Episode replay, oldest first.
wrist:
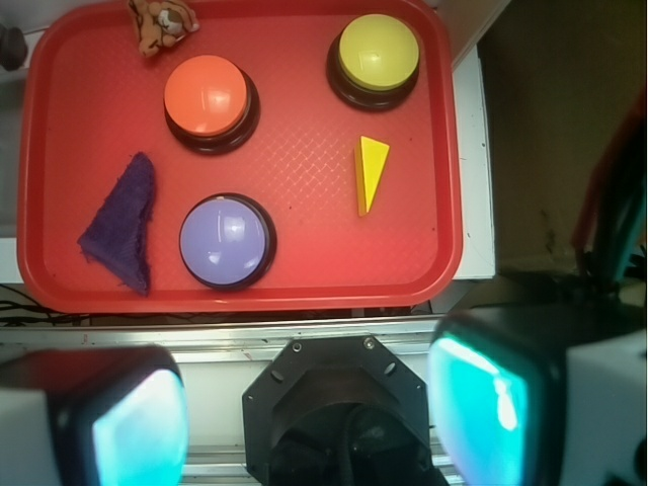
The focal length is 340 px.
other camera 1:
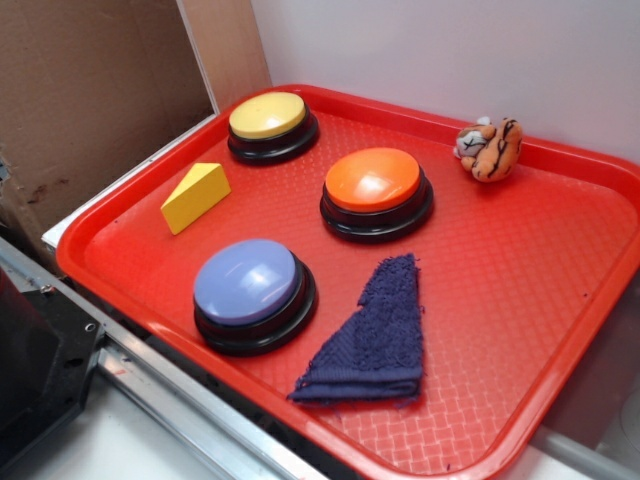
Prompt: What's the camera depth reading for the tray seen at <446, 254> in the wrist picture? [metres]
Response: 0.302

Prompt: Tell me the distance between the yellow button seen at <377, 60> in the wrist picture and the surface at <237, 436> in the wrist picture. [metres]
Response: 0.354

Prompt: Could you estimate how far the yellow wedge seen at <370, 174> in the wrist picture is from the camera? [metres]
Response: 0.280

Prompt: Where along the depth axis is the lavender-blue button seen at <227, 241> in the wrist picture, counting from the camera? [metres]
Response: 0.276

